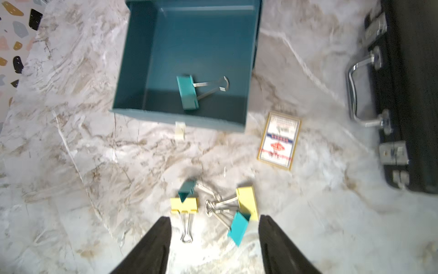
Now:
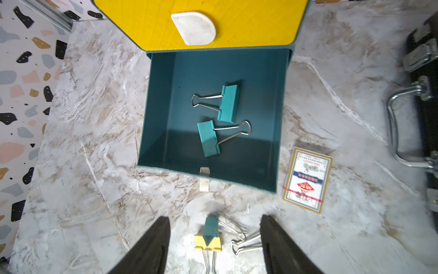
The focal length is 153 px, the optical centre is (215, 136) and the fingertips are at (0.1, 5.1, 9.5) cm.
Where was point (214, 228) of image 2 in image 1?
[190, 187]
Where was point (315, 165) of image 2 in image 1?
[286, 126]
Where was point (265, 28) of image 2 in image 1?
out of view
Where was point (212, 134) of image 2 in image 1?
[191, 89]
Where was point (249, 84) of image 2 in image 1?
[227, 44]
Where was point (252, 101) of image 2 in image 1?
[230, 61]
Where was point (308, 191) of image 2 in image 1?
[280, 150]
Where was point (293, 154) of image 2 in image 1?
[267, 118]
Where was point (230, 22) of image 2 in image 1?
out of view
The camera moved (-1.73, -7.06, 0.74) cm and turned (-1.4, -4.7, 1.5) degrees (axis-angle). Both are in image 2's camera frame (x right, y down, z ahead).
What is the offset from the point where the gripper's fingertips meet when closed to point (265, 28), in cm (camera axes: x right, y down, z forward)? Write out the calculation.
In image 1: out of view, so can't triangulate
Depth by eye ≈ 14.3 cm
Right of the camera ≈ 4.6 cm
Down from the camera ≈ -9.4 cm
Offset = (right, down, depth) - fingertips = (4.6, -9.4, 14.3) - (0.1, 5.1, 9.5) = (4.5, -14.5, 4.8) cm
If I closed now, would that point be between the fingertips? no
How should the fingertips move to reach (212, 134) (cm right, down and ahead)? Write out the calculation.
In image 1: (191, 89)
Lens distortion: small, but non-square pixels can throw off triangulation
Depth by eye ≈ 24.2 cm
Right of the camera = (x - centre x) × depth / focal length = (212 - 215) × 24.2 / 153 = -0.5 cm
Down from the camera = (y - centre y) × depth / focal length = (134 - 136) × 24.2 / 153 = -0.3 cm
Offset = (right, down, depth) - fingertips = (-0.5, -0.3, 24.2) - (0.1, 5.1, 9.5) = (-0.6, -5.4, 14.7) cm
If I closed now, would that point be between the fingertips? no
